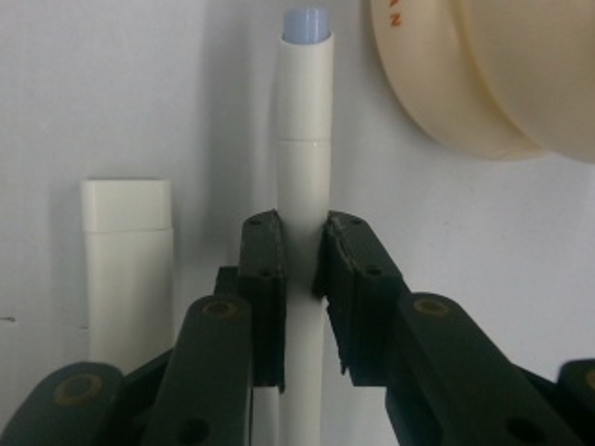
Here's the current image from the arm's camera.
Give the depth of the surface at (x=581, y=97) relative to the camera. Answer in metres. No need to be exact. 0.09 metres
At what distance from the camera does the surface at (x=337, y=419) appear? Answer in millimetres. 151 millimetres
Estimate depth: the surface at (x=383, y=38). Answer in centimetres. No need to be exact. 12 centimetres
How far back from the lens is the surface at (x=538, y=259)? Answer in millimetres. 186 millimetres
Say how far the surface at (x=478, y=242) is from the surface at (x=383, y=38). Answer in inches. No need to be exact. 4 inches
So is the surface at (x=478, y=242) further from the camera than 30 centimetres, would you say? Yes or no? no
